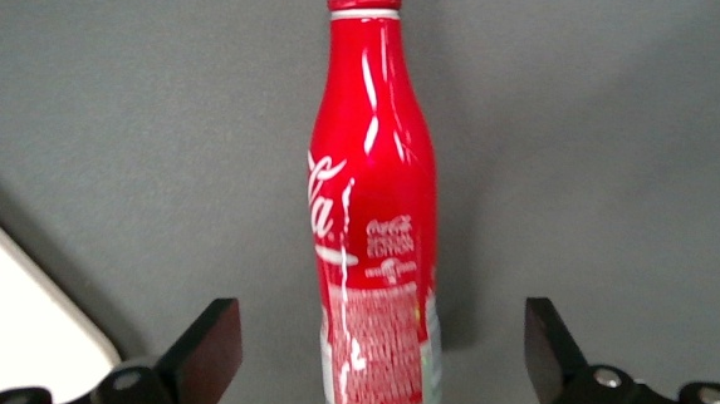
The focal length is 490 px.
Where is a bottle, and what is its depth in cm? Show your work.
Location: (370, 158)
Edge pixels: (308, 201), (435, 198)
Size in the image = √((435 − 308)² + (201 − 198)²) = 127 px
True size ≈ 4.9 cm
Depth = focal length × true size ÷ size in the image = 490 × 4.9 ÷ 127 = 18.9 cm
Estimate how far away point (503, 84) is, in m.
0.22
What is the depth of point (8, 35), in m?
0.22
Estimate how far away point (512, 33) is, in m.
0.21
